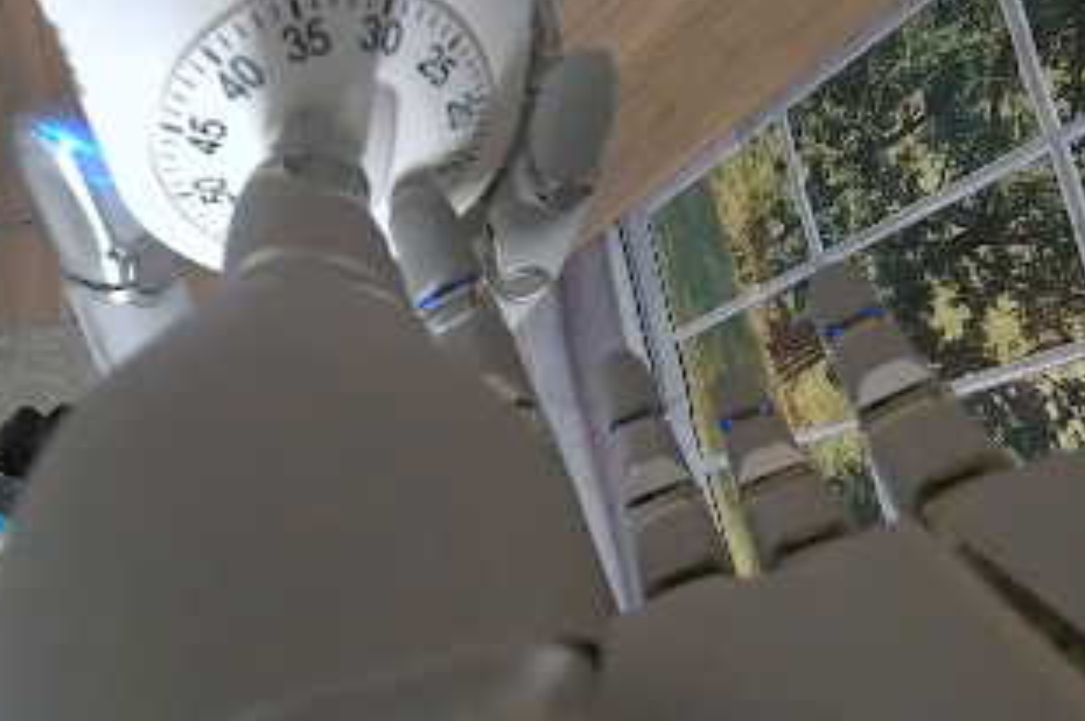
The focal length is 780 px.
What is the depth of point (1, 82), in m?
0.475
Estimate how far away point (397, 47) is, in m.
0.144
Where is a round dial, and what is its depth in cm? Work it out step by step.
Position in the image: (351, 50)
Endpoints: (156, 146), (479, 54)
Apparent size = sqrt((479 - 156)**2 + (146 - 54)**2) = 336 px
True size ~ 6.1 cm
Distance from the camera = focal length * true size / apparent size = 780 * 6.1 / 336 = 14.2 cm
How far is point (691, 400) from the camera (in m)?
0.821
